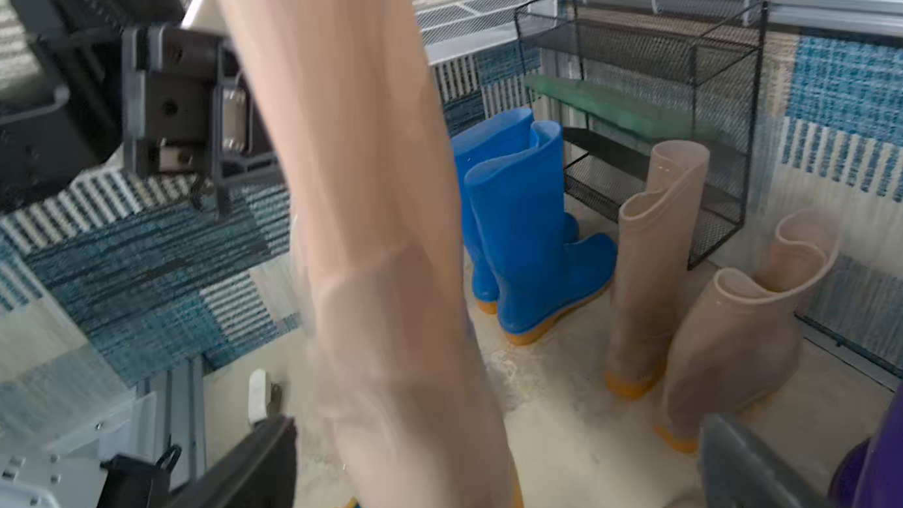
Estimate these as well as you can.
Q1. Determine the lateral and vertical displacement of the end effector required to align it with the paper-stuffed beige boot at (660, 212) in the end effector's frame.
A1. right by 14.7 cm and down by 10.9 cm

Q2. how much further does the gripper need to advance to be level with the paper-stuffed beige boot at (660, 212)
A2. 29.8 cm

